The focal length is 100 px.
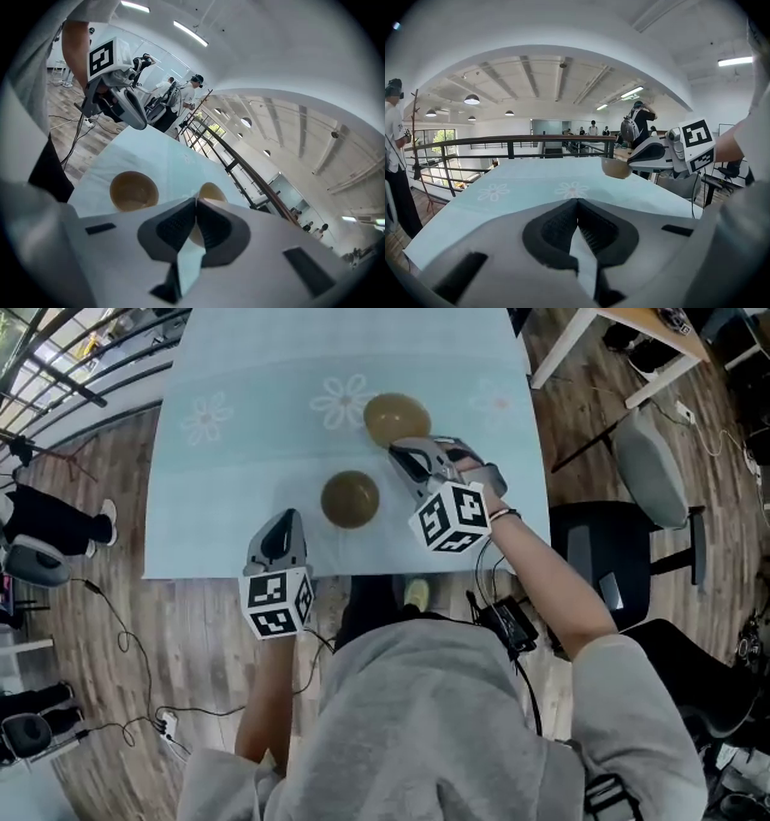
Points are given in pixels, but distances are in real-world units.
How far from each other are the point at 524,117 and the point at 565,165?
5907 mm

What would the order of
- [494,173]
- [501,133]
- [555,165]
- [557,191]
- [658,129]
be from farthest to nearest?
[501,133] > [658,129] > [555,165] > [494,173] > [557,191]

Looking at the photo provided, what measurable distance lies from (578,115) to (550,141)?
5432 mm

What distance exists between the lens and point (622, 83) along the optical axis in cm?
344.7

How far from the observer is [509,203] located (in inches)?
11.67

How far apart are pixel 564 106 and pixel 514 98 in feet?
10.223

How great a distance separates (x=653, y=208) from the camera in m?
0.280

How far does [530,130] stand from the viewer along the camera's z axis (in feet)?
17.708

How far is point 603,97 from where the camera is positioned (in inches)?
203.49

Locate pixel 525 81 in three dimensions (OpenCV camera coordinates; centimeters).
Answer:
(-251.5, -350.7, 353.8)

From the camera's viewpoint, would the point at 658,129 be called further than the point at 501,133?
No

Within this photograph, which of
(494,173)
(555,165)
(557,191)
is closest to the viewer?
(557,191)

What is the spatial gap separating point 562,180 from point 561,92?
234.80 inches

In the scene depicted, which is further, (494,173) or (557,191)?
(494,173)

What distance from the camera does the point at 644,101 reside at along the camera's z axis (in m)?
3.805

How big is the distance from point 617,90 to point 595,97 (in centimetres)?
149.9

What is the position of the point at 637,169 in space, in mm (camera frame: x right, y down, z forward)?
(146, 37, 213)

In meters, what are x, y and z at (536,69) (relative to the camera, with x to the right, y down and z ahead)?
(-1.661, -3.482, 2.957)

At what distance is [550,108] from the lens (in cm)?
552.3

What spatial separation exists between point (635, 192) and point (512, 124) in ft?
21.762

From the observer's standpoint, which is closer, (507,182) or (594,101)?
(507,182)

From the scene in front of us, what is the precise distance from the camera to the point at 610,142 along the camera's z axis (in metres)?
1.269

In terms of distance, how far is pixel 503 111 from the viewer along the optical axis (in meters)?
4.810
